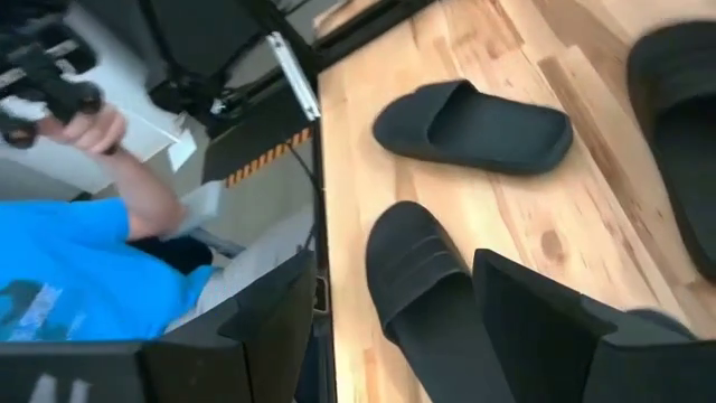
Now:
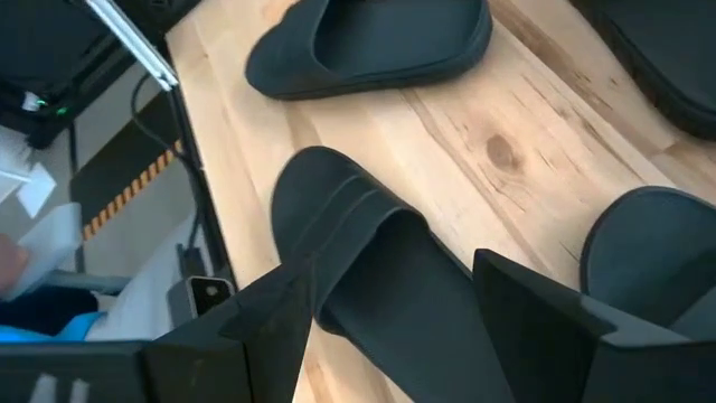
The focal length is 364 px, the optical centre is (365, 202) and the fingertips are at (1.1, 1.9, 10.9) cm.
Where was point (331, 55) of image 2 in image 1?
[441, 133]
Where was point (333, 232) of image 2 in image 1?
[409, 274]
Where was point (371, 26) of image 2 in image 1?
[478, 118]
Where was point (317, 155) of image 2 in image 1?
[410, 209]
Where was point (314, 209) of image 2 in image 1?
[399, 252]
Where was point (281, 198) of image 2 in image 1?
[376, 236]
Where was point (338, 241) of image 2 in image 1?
[410, 281]
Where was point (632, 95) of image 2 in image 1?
[671, 230]
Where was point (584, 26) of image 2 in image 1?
[649, 160]
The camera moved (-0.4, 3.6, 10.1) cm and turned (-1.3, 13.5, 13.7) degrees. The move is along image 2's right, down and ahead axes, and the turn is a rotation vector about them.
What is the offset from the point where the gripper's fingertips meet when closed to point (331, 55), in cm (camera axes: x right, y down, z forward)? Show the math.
Match in image 1: (441, 133)
Lens distortion: small
Without the rotation = (441, 133) rotated by (1.3, -13.5, -13.7) degrees = (336, 120)
Parallax in y = 120 - 55 = 65 px
Pixels from centre = 120 - 202 = -82 px
Depth = (focal length × move down - pixels from centre × move ahead) / parallax = (364 × 3.6 - (-82) × 10.1) / 65 = (1310.4 - (-828.2)) / 65 = 2138.6 / 65 = 32.9 cm
Right of the camera = (x - centre x) × depth / focal length = (331 - 365) × 32.9 / 364 = -3.1 cm
Down from the camera = (y - centre y) × depth / focal length = (55 - 202) × 32.9 / 364 = -13.3 cm
From the fingertips = (right, down, depth) - fingertips = (-3.1, -13.3, 32.9) - (1.1, 1.9, 10.9) = (-4.2, -15.2, 22.0) cm
Would closing now pinch that exact spot? no
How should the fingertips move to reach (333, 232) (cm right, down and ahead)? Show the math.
Match in image 1: (409, 274)
Lens distortion: small
Without the rotation = (409, 274) rotated by (1.3, -13.5, -13.7) degrees = (338, 263)
Parallax in y = 263 - 232 = 31 px
Pixels from centre = 263 - 202 = 61 px
Depth = (focal length × move down - pixels from centre × move ahead) / parallax = (364 × 3.6 - 61 × 10.1) / 31 = (1310.4 - 616.1) / 31 = 694.3 / 31 = 22.4 cm
Right of the camera = (x - centre x) × depth / focal length = (333 - 365) × 22.4 / 364 = -2.0 cm
Down from the camera = (y - centre y) × depth / focal length = (232 - 202) × 22.4 / 364 = 1.8 cm
From the fingertips = (right, down, depth) - fingertips = (-2.0, 1.8, 22.4) - (1.1, 1.9, 10.9) = (-3.1, -0.1, 11.5) cm
Would closing now pinch that exact spot? no
